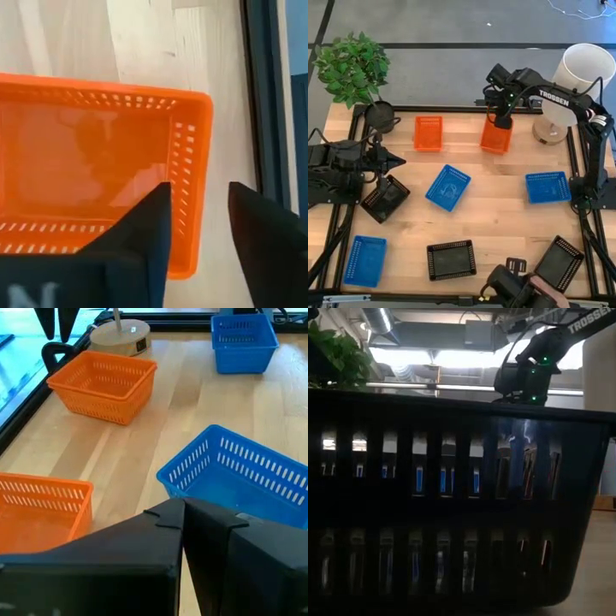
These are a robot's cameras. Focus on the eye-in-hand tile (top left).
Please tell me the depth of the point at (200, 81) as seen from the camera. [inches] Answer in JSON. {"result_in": 8.3}
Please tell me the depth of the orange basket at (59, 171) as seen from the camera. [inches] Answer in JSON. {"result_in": 8.2}
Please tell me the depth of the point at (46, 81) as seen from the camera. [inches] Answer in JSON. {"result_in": 5.4}
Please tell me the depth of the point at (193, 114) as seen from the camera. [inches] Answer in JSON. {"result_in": 6.3}
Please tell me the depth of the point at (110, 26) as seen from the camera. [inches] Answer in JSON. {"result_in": 7.9}
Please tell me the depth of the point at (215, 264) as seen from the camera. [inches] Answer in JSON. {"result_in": 9.3}
